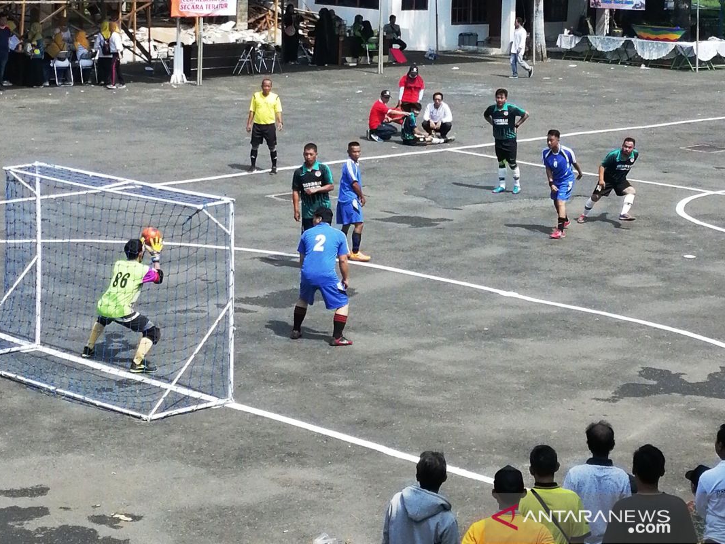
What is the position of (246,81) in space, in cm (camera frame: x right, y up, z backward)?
(-364, 599, -4025)

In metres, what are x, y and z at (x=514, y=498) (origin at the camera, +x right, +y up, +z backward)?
(0.88, -1.31, -7.43)

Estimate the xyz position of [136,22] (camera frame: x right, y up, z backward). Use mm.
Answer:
(-8075, 8911, -45552)

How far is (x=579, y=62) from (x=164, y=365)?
36274mm

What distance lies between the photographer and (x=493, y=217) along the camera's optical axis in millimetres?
22909

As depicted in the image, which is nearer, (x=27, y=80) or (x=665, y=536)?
(x=665, y=536)

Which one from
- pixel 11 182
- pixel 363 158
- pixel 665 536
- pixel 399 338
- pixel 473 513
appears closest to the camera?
pixel 665 536

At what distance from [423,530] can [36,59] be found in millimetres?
31805

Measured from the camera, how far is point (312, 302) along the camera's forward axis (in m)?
16.0

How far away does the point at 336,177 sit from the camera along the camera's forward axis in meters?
25.7

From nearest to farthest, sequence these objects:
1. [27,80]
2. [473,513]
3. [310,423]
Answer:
[473,513], [310,423], [27,80]

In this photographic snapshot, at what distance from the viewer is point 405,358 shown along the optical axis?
15251 millimetres

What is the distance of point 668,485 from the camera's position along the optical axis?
38.3 feet

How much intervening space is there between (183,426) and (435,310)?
5.18 m

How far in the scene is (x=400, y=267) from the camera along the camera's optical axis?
19.4m

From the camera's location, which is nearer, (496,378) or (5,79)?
(496,378)

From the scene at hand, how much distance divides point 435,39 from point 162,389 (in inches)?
1457

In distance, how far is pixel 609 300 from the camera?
17.9m

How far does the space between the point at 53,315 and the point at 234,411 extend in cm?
438

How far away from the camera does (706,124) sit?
34075mm

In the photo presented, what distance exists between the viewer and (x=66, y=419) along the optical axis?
43.2 ft

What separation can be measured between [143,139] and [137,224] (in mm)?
8632

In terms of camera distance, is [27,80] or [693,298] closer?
[693,298]
